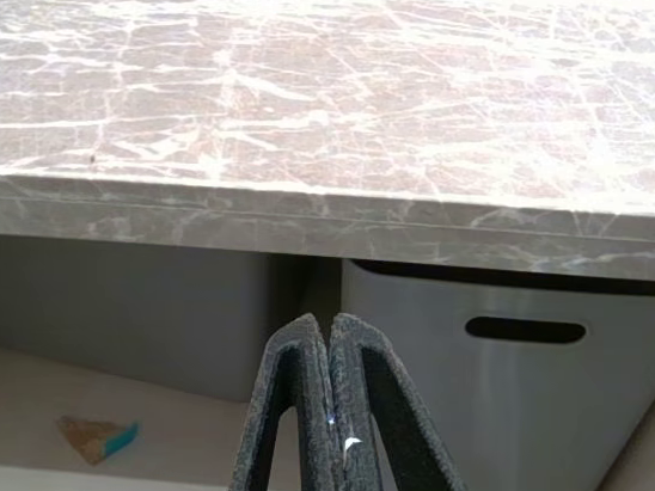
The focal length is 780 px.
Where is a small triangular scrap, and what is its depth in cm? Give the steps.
Location: (97, 440)
Edge pixels: (63, 438), (127, 445)
Size in pixels = sqrt((127 - 63)^2 + (445 - 438)^2) = 64 px
Actual size: about 6.6 cm
Depth = focal length * actual size / size in pixels = 780 * 6.6 / 64 = 80.4 cm
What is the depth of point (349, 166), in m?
0.356
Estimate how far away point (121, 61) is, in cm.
42.7
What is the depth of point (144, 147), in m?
0.365
